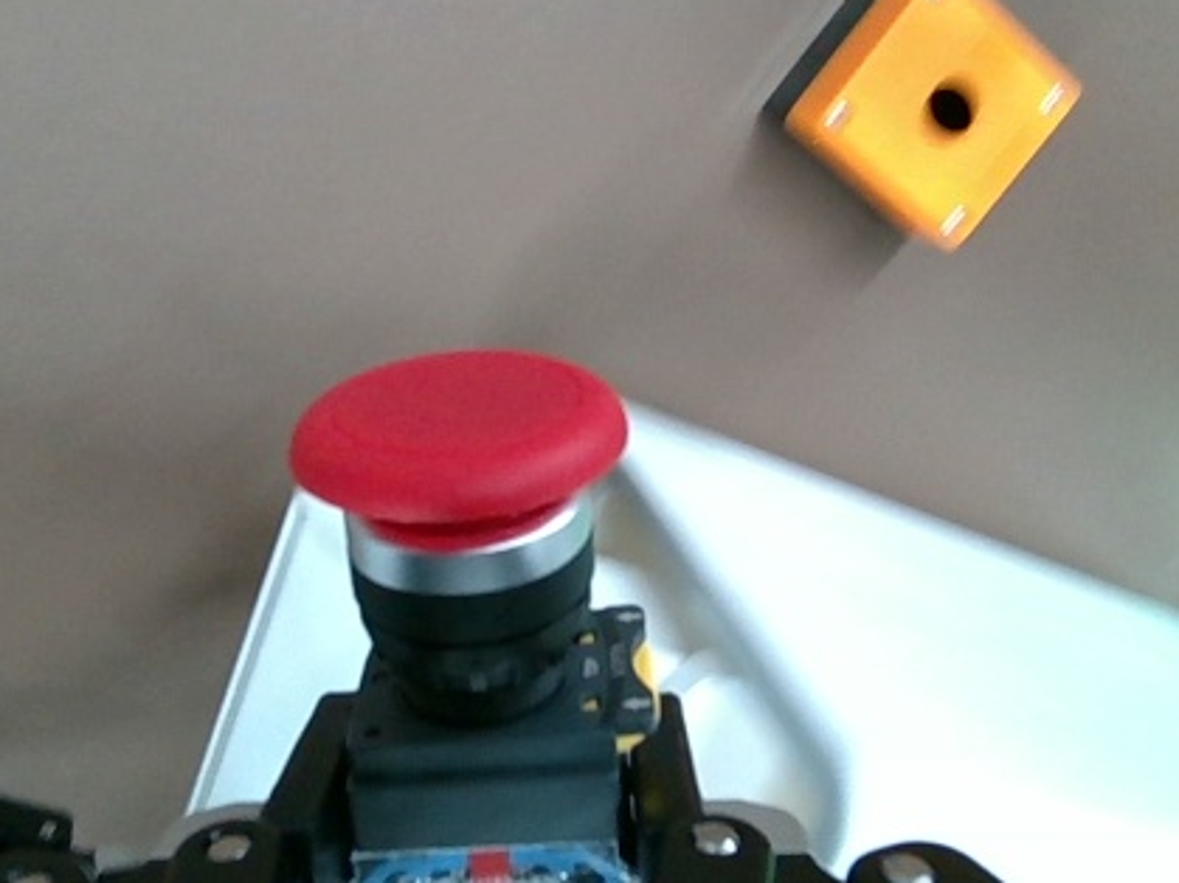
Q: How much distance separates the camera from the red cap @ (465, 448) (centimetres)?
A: 12.1 centimetres
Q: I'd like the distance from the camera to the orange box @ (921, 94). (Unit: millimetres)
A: 398 millimetres
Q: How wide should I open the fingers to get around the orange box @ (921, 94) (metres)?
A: 0.097 metres
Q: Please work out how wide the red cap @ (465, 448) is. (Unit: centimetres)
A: 3.8 centimetres
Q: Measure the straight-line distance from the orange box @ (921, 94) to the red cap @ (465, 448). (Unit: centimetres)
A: 32.8 centimetres
